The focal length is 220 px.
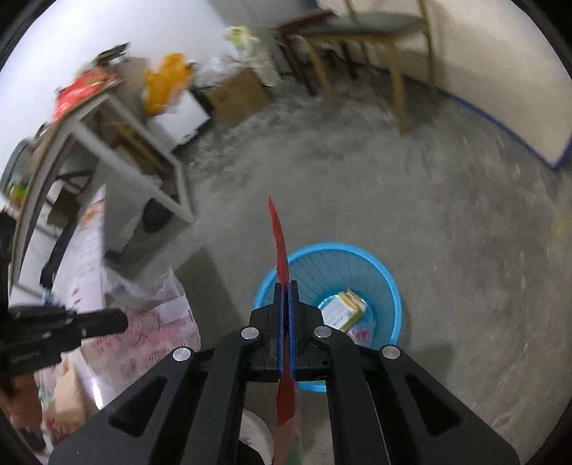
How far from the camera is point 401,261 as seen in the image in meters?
0.506

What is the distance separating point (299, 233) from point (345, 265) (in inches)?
11.21

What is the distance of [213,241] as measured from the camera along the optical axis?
0.816 meters

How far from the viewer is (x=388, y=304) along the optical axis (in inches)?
12.65

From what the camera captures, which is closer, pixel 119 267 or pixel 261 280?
pixel 261 280

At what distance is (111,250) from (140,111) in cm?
111.3

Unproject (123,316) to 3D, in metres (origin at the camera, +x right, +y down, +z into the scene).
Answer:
(-0.115, 0.057, 0.120)

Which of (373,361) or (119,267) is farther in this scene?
(119,267)

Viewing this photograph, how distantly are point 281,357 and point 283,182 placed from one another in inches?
29.99

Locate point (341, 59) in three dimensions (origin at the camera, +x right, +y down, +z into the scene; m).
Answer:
(0.375, -1.141, 1.039)

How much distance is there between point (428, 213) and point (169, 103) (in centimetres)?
154.2

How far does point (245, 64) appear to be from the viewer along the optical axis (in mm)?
945

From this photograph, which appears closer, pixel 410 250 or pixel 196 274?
pixel 410 250

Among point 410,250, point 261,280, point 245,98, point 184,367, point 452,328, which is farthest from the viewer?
point 245,98

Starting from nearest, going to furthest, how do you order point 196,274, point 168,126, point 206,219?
1. point 196,274
2. point 206,219
3. point 168,126

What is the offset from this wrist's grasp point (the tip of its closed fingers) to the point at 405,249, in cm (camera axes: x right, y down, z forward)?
(31.8, -0.2, 38.5)

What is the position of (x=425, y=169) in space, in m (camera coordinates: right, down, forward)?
(0.453, -0.213, 0.574)

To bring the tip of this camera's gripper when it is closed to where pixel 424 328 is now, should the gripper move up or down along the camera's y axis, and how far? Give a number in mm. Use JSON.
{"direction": "down", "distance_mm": 182}

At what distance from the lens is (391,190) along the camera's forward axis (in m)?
0.600

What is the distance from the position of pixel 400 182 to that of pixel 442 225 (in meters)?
0.192

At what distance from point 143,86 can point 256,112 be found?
1.090 meters

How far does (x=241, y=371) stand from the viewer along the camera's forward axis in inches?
2.35

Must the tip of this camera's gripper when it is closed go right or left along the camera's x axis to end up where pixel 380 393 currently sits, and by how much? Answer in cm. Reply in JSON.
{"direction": "right", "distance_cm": 3.1}

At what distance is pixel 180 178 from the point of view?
3.601ft

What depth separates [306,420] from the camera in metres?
0.421

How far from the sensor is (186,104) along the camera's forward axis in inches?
45.41

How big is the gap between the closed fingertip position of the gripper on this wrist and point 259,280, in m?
0.544
